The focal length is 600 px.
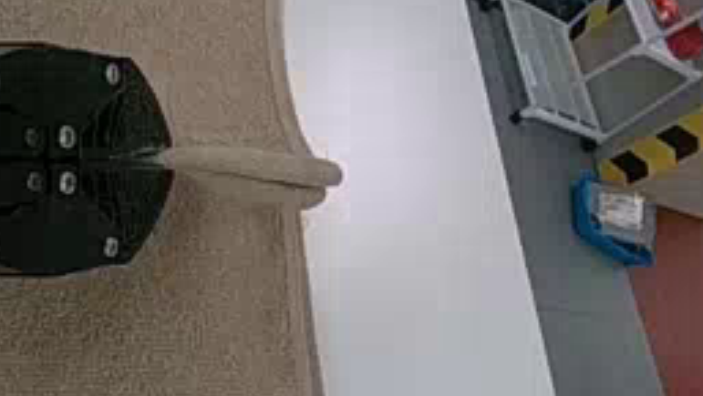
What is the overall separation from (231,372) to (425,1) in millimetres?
339

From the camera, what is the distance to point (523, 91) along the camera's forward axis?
2.101 metres

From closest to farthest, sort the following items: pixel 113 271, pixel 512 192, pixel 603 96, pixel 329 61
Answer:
pixel 113 271
pixel 329 61
pixel 512 192
pixel 603 96

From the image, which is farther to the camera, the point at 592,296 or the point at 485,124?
the point at 592,296

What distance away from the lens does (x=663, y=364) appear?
73.88 inches

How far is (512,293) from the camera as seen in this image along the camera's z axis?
38.5 centimetres

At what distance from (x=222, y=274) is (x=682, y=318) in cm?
219.5

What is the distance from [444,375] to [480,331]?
0.137 ft

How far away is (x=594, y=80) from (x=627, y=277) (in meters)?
0.754

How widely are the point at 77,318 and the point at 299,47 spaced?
0.209m

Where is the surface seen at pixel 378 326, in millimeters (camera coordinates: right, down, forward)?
(15, 67, 318)

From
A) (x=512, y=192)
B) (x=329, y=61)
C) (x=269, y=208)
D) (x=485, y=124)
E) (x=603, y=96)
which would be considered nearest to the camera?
(x=269, y=208)

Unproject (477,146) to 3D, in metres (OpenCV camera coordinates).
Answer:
(0.092, -0.038, 0.431)

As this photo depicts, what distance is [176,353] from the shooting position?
0.831 feet

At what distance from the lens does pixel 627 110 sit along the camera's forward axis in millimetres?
2082

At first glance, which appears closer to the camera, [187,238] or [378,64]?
[187,238]

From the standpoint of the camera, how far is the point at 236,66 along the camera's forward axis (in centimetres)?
33.2

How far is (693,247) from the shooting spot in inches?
92.06

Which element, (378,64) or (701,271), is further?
(701,271)

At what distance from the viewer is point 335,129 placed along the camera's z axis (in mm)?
360

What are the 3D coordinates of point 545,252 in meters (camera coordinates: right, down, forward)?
(0.587, 0.163, 1.791)

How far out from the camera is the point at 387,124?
0.388 meters

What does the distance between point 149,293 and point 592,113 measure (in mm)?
2172
